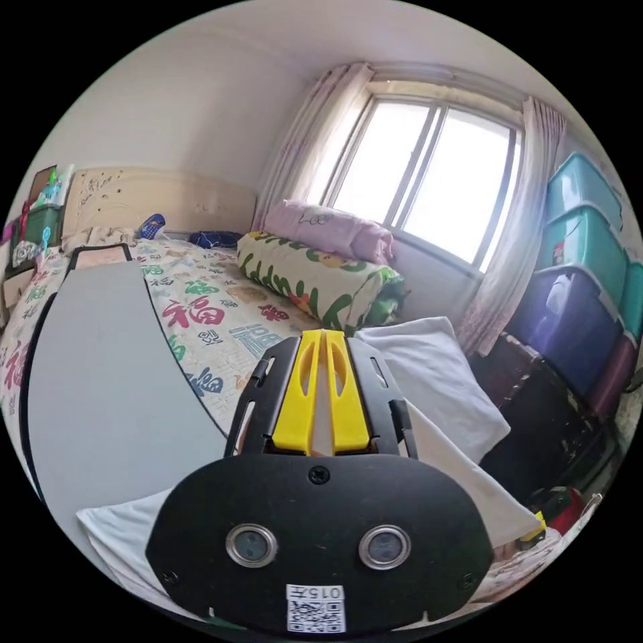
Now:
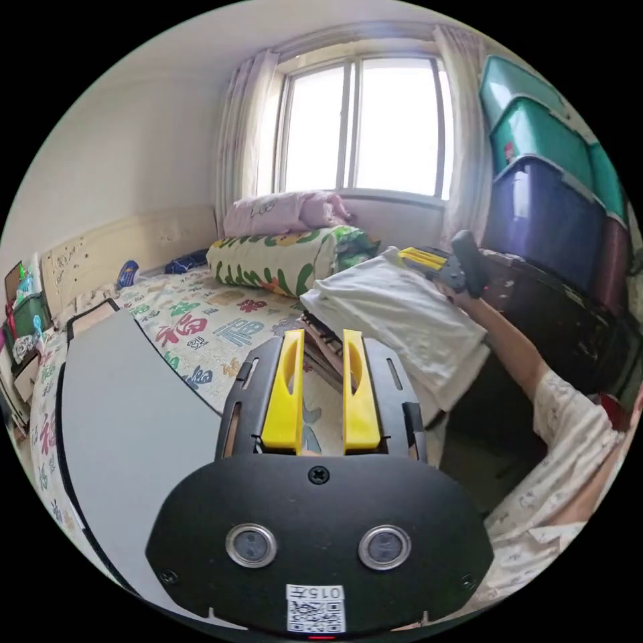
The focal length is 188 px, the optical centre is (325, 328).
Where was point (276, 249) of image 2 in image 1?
[318, 266]
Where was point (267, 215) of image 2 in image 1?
[317, 227]
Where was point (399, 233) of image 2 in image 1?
[430, 289]
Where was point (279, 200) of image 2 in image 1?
[335, 218]
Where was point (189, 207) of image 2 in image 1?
[235, 185]
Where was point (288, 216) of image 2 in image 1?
[339, 238]
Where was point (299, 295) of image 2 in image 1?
[326, 321]
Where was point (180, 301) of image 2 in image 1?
[198, 279]
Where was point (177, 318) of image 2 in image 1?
[192, 298]
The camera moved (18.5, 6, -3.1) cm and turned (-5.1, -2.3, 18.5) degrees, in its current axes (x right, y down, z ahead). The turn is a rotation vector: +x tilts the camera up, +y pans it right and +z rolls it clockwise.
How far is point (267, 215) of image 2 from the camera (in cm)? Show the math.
In image 1: (317, 227)
Lens distortion: too large to triangulate
Depth by eye ≈ 129.7 cm
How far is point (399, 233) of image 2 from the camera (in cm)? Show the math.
In image 1: (430, 289)
Lens distortion: too large to triangulate
Depth by eye ≈ 147.3 cm
